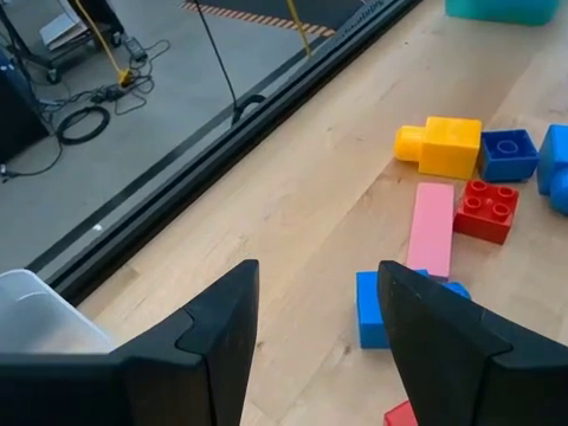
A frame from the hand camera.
**Question:** Need the left-right offset of the blue square block seen at column 509, row 159 wrt the fingertips. Report lengths in inches. Reply in plain English.
**Answer:** That's 5.6in right.

**Question:** Align with the pink bar: left or right? Reply in plain English.
**Answer:** I'd say right.

**Question:** What distance separates the blue square block seen at column 509, row 159 from the camera? Report lengths in inches. Reply in plain English.
**Answer:** 10.2in or so.

**Question:** If we only count the gripper's forward direction, how far is the small red block seen at column 488, row 202 from the fingertips? Report lengths in inches. Reply in plain English.
**Answer:** Roughly 5.4in ahead of the tips.

**Question:** Need the left-right offset of the small red block seen at column 488, row 202 wrt the fingertips. Report lengths in inches. Reply in plain English.
**Answer:** About 4.8in right, I think.

**Question:** Estimate how far from the lens the pink bar is. Report lengths in inches. Reply in plain English.
**Answer:** Maybe 9.2in.

